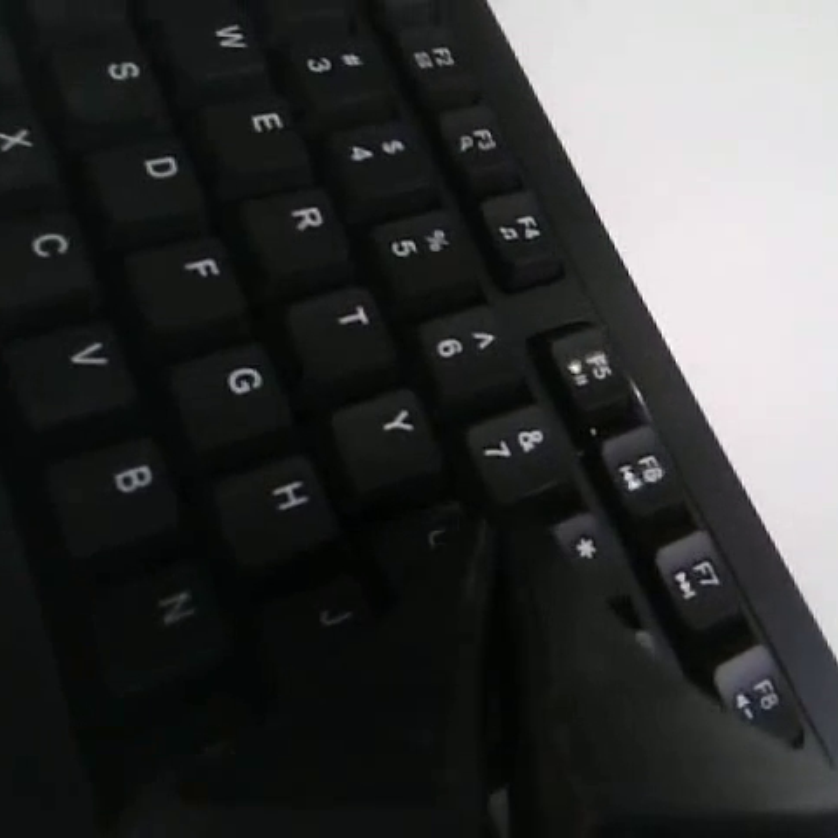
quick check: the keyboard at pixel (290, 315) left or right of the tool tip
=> left
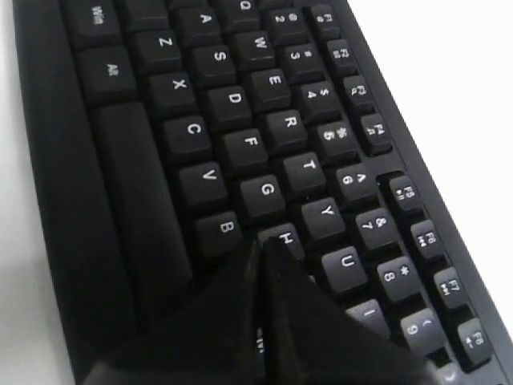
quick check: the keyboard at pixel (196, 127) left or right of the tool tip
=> left
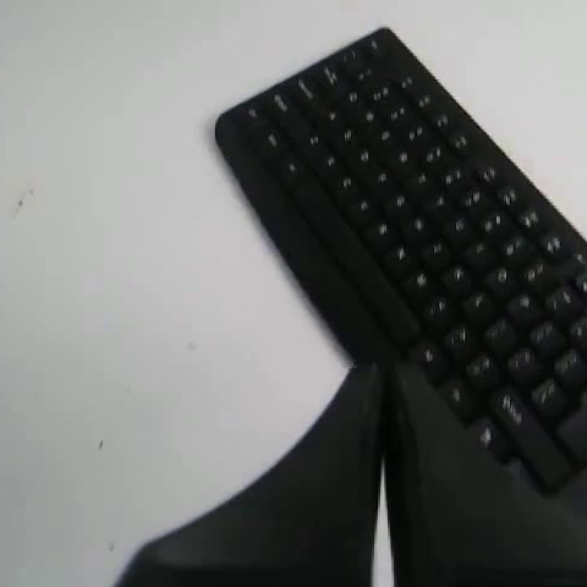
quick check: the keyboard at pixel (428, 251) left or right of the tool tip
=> right
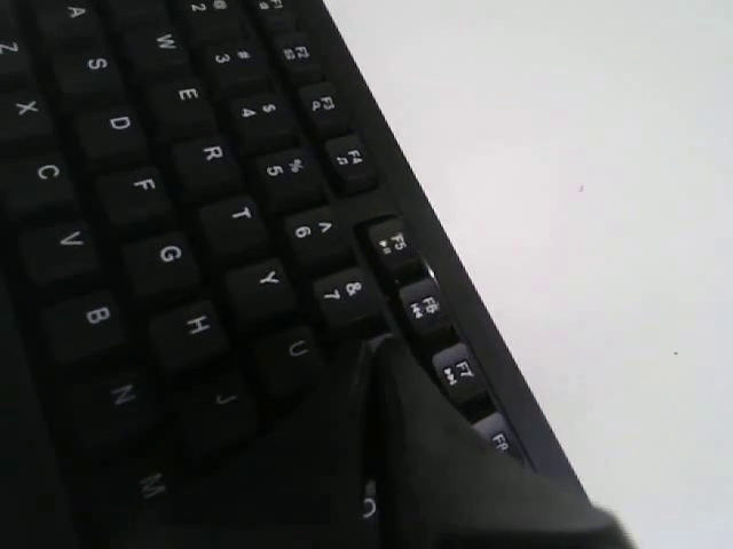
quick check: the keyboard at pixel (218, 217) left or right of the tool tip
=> left
